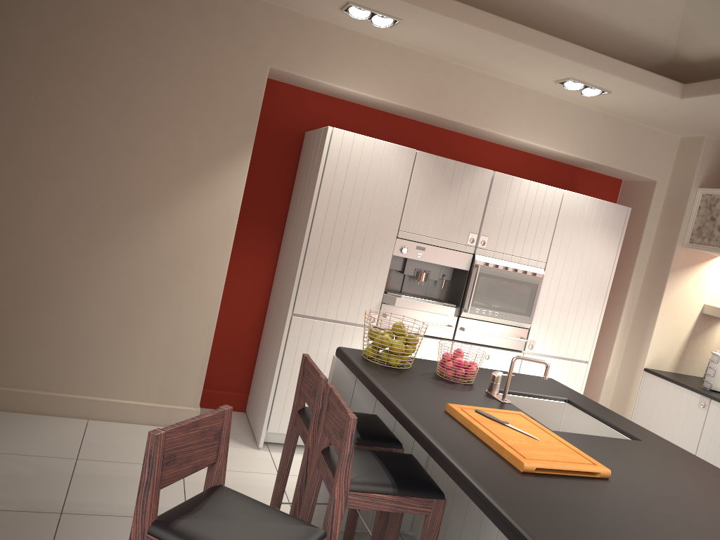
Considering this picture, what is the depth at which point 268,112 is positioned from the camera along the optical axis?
472 centimetres

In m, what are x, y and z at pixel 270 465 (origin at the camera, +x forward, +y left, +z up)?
(4.12, 0.59, -1.32)

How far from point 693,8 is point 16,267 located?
14.7ft

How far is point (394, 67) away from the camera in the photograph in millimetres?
4520

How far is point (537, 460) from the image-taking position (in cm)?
215

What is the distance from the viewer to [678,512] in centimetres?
204

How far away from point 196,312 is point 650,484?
3.07 metres

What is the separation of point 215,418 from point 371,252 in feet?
8.08

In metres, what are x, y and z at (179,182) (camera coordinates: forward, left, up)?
(4.19, 1.21, 0.56)

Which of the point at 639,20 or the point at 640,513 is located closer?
the point at 640,513

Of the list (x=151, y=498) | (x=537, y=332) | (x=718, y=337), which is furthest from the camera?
(x=718, y=337)

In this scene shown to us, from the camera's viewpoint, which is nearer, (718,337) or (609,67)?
(609,67)

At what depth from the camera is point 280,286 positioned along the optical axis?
463 centimetres

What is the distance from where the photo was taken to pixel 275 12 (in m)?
4.21

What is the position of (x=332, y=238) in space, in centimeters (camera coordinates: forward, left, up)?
(425, 19, 19)

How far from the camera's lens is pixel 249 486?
378cm

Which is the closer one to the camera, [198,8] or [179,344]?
[198,8]

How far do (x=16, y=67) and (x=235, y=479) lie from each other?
2.85 m

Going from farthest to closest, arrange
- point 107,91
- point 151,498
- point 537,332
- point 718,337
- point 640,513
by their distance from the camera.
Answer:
point 718,337 > point 537,332 > point 107,91 > point 640,513 > point 151,498

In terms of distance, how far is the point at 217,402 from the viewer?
491 centimetres

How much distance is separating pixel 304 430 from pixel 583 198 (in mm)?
3053

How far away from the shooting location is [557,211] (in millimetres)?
4758

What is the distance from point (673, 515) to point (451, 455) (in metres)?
0.72
